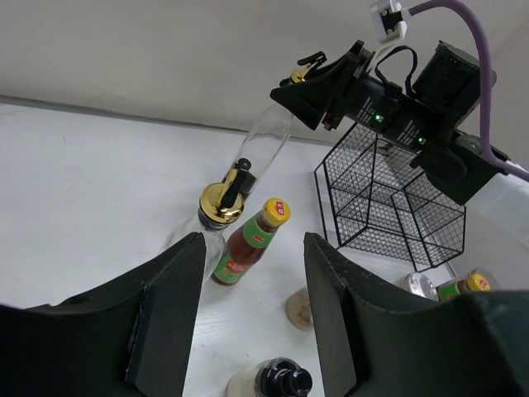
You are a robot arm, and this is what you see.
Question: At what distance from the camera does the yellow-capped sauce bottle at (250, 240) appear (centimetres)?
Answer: The camera is 41cm from the yellow-capped sauce bottle at (250, 240).

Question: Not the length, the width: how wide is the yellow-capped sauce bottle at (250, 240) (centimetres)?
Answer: Something like 5cm.

